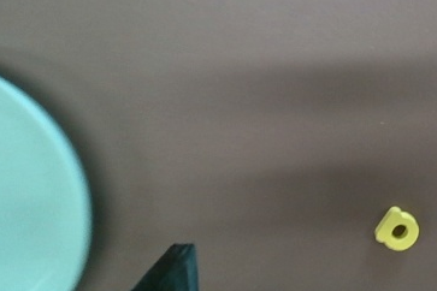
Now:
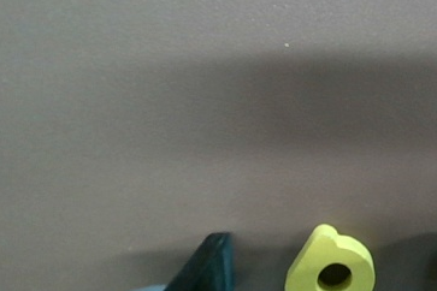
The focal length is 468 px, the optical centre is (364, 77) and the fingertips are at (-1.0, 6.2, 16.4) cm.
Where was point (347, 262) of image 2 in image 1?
[406, 224]
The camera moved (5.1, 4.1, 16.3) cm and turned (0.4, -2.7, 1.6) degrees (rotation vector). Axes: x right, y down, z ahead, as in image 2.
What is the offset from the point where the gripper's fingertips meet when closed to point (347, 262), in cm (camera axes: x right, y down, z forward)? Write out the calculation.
Match in image 1: (406, 224)
Lens distortion: small
Without the rotation = (406, 224) rotated by (-0.4, 2.7, -1.6) degrees = (433, 227)
Shift in x = 433 - 347 = 86 px
Pixels from centre = 433 - 364 = 69 px
Depth = (focal length · move right - pixels from centre · move ahead) / shift = (468 · 5.1 - 69 · 16.3) / 86 = (2386.8 - 1124.7) / 86 = 1262.1 / 86 = 14.7 cm
Right of the camera = (x - centre x) · depth / focal length = (347 - 364) · 14.7 / 468 = -0.5 cm
Down from the camera = (y - centre y) · depth / focal length = (262 - 77) · 14.7 / 468 = 5.8 cm
From the fingertips = (right, down, depth) - fingertips = (-0.5, 5.8, 14.7) - (-1.0, 6.2, 16.4) = (0.5, -0.4, -1.7) cm
Would closing now pinch that exact spot? yes
